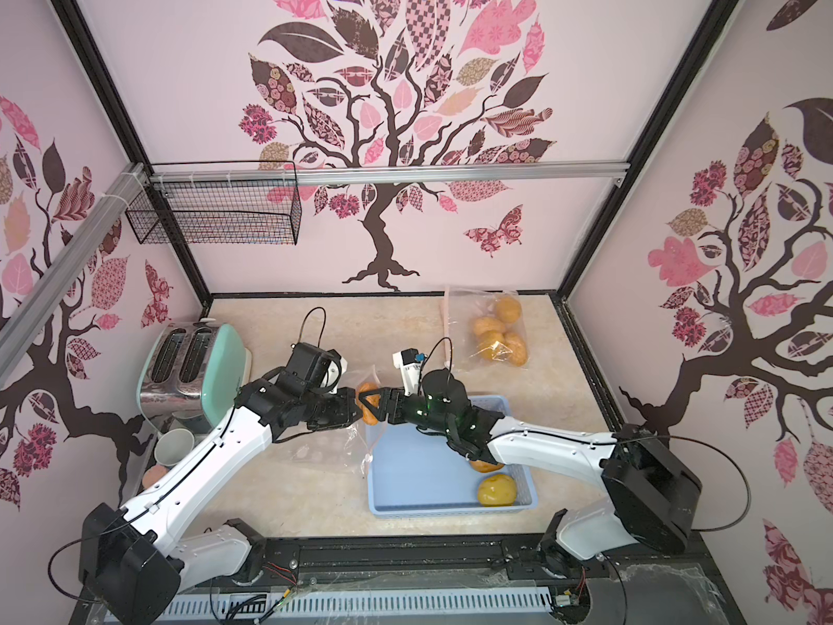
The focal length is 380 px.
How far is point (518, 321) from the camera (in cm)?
102.5
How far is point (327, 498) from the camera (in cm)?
84.2
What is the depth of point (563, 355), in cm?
109.2
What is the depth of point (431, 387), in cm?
63.9
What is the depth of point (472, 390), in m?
1.004
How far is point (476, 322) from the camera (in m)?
1.058
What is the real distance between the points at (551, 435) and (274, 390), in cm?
40.3
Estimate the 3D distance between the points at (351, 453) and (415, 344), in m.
0.424
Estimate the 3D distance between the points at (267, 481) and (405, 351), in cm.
44.6
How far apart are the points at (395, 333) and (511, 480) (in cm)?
50.4
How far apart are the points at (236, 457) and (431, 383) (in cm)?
32.8
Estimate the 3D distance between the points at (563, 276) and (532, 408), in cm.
50.8
